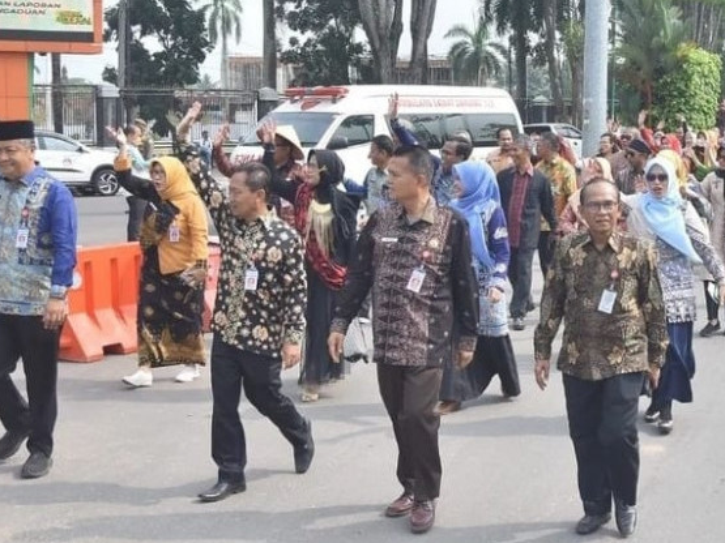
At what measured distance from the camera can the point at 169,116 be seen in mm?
7070

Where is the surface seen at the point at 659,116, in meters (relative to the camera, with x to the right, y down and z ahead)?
(6.96, -3.64, 27.79)

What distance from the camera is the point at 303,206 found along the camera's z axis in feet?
25.7

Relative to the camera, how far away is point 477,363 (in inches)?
314

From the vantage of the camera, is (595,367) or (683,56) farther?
(683,56)

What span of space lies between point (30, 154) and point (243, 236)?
4.16 ft

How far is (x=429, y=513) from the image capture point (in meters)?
5.41

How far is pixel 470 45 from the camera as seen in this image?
6238 centimetres

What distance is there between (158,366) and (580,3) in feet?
154

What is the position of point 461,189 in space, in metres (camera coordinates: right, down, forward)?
(0.66, -0.54, 7.86)

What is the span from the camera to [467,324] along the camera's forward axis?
5493mm

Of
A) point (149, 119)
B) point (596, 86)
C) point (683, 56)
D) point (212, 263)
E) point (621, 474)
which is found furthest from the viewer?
point (149, 119)

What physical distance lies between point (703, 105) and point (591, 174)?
2051cm

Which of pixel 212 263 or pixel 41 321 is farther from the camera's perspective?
pixel 212 263

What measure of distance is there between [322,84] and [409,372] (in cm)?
4566

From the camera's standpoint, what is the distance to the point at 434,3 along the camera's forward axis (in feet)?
134

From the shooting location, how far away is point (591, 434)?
5.42 m

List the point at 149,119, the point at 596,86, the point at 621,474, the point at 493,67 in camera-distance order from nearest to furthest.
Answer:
the point at 621,474, the point at 596,86, the point at 149,119, the point at 493,67

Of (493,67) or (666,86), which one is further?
(493,67)

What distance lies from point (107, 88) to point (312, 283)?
29.5m

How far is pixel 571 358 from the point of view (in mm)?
5393

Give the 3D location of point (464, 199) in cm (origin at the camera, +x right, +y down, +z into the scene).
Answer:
(68, -48, 784)

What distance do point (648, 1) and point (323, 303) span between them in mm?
24751
